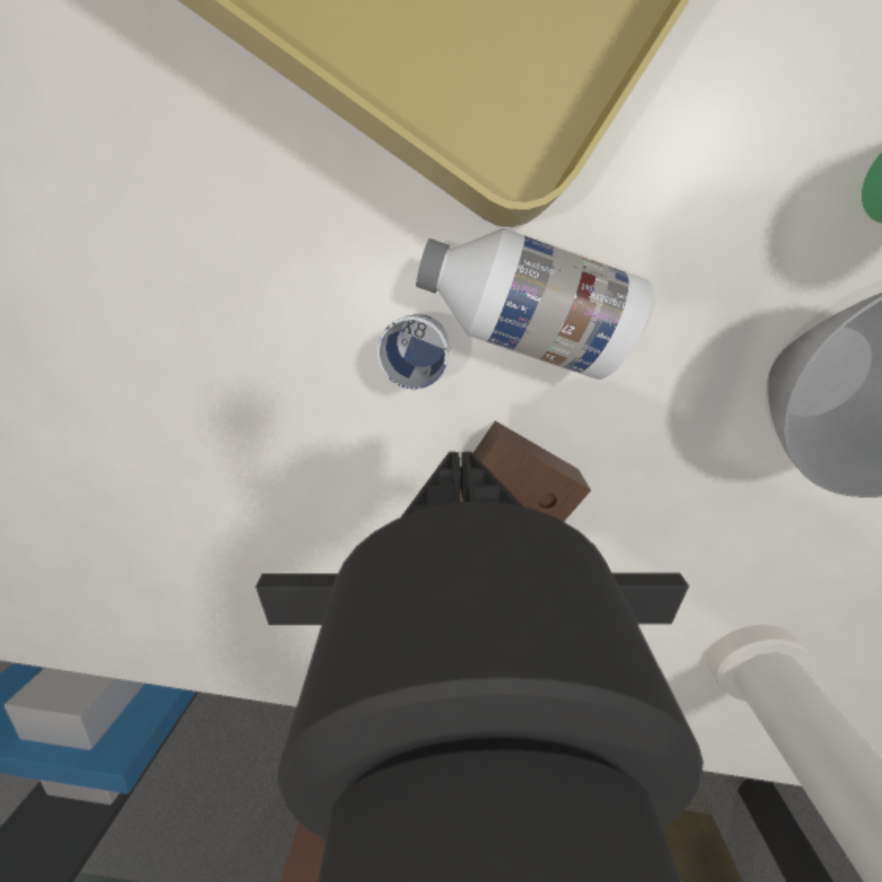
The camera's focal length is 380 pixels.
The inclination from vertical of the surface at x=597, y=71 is 90 degrees.
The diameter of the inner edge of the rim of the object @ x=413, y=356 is 4.3cm.
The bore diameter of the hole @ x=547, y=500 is 1.5cm.
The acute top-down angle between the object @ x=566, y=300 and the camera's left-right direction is 18 degrees.
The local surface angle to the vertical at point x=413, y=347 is 90 degrees.
